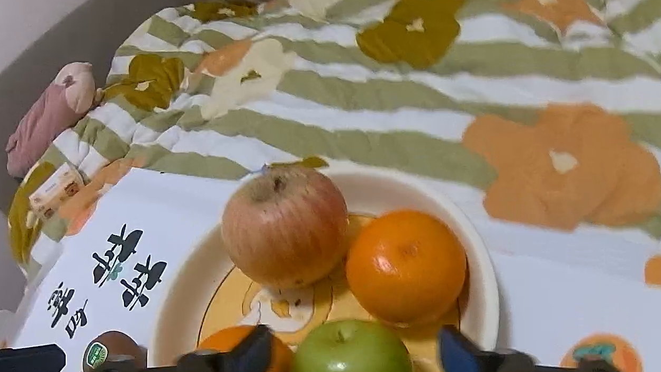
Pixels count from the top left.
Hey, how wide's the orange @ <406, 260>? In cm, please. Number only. 5.9
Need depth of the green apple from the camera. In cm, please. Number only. 13.6
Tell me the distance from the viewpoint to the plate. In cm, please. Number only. 25.3
